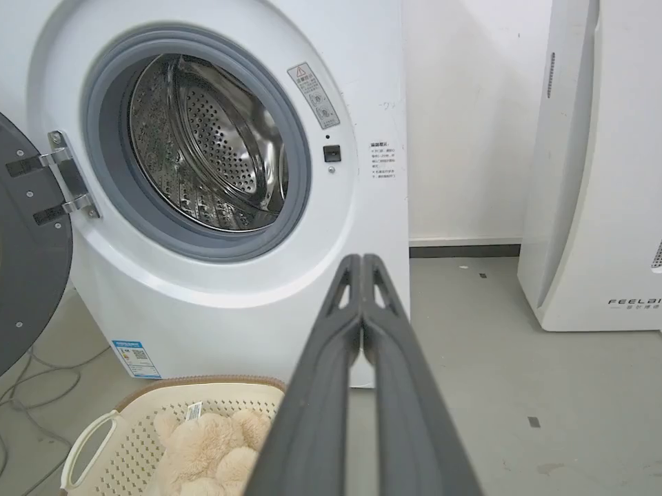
How distant is the point at <10, 277> from the point at <376, 87>? Answer in a sentence. -> In the real scene, the point at <376, 87> and the point at <10, 277> are separated by 55.2 cm, point to point.
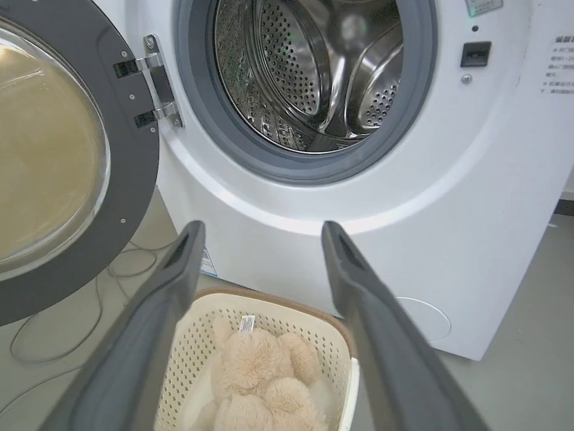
How distant is the point at <231, 218> from the point at <540, 185>? Answer in a sentence. -> In the real scene, the point at <540, 185> and the point at <231, 218> are separated by 42.6 cm, point to point.
